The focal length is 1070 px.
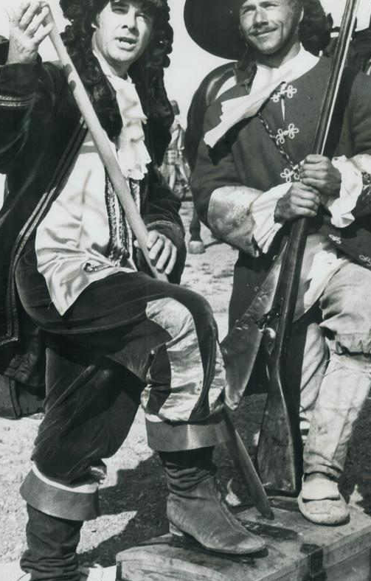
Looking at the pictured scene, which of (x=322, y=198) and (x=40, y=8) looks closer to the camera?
(x=40, y=8)

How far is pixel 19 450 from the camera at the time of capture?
521 centimetres

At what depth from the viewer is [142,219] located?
10.8 ft

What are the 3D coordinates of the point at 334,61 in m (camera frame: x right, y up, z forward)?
(0.48, 0.73, 3.43)

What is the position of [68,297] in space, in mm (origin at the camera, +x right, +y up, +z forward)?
(-323, -19, 2947)

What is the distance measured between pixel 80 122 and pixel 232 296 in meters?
1.02

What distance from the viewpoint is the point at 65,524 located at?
10.5ft

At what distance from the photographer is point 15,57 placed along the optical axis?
286cm

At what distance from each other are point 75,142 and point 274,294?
87cm

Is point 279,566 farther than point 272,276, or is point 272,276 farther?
point 272,276

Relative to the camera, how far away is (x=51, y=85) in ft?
9.97

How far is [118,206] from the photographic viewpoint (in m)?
3.19

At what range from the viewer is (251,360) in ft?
11.6

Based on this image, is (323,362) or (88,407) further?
(323,362)

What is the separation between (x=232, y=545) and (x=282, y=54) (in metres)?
1.69

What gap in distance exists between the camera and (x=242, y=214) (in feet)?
11.8

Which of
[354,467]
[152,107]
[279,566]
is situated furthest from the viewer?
[354,467]

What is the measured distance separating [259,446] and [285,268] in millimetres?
592

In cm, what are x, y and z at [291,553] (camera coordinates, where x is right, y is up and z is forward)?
(30, -73, 294)

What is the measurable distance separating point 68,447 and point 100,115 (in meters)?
0.99

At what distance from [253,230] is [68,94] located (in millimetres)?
846

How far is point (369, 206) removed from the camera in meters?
3.53

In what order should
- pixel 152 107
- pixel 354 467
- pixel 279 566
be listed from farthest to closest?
pixel 354 467 → pixel 152 107 → pixel 279 566
